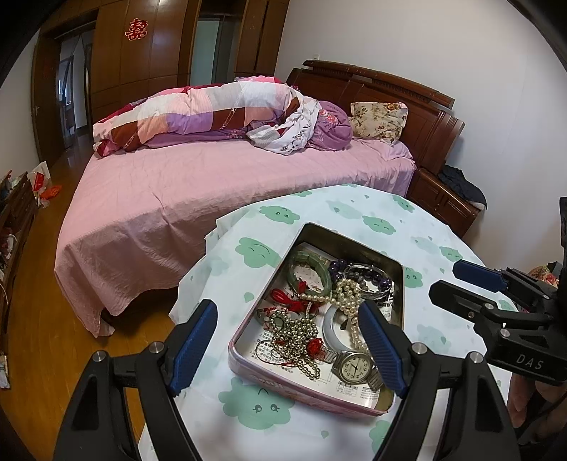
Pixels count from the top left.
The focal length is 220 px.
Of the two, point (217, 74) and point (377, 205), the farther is point (217, 74).
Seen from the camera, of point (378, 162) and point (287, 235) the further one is point (378, 162).
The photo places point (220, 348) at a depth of 0.19 m.
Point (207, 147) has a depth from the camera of 0.92 m.
